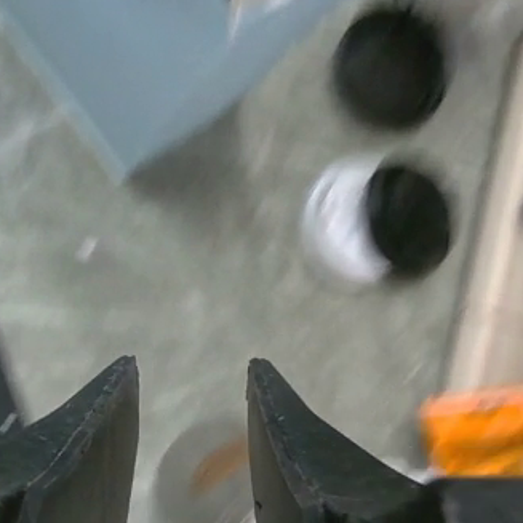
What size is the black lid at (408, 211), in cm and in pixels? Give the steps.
True size: about 7.8 cm
Endpoints: (408, 165), (408, 274)
Apparent size = 274 - 165 = 109 px
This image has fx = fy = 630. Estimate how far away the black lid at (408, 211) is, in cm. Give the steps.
Depth = focal length * true size / apparent size = 630 * 7.8 / 109 = 45.1 cm
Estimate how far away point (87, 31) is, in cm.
29.7
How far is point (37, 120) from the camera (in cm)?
41.4
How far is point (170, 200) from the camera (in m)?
0.437
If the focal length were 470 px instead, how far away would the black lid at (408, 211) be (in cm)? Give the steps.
Depth = focal length * true size / apparent size = 470 * 7.8 / 109 = 33.6 cm
